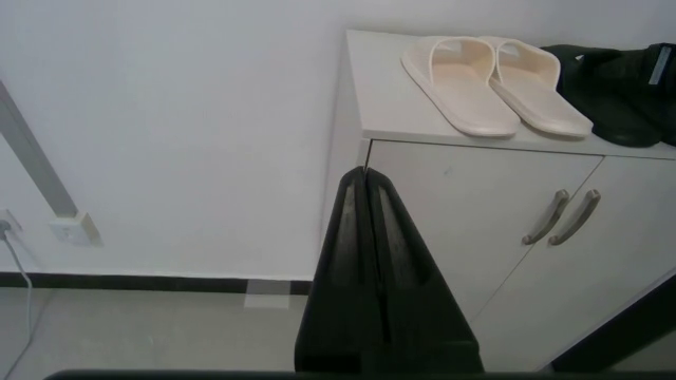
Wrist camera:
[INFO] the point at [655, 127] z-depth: 30.7cm
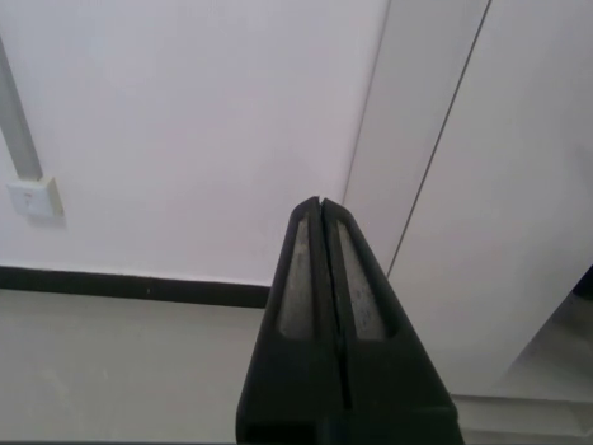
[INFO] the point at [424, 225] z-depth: 38.2cm
